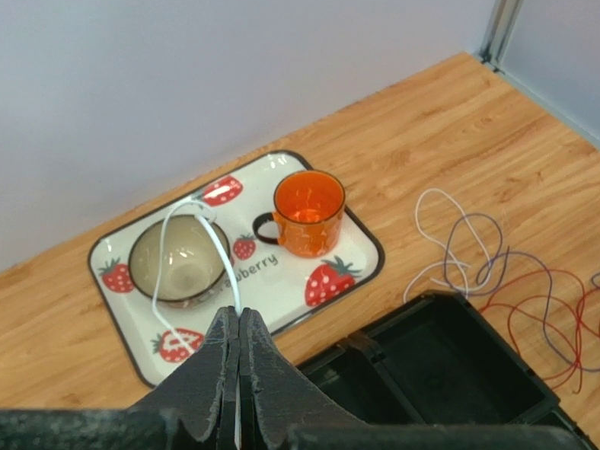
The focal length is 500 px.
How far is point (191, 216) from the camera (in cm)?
65.3
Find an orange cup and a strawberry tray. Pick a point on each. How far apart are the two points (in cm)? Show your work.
Orange cup: at (307, 198), depth ≈ 65.0 cm
Strawberry tray: at (291, 285), depth ≈ 65.4 cm
Offset in the image plane ≈ 11.7 cm
Depth offset = 65.4 - 65.0 = 0.4 cm
Straight-line distance = √(offset in the image plane² + depth offset²) = √(11.7² + 0.4²) = 11.7 cm
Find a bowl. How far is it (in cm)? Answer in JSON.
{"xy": [193, 266], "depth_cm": 65.8}
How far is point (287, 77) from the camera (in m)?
0.714
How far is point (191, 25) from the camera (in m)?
0.584
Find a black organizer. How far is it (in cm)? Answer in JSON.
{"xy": [426, 369], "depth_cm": 57.6}
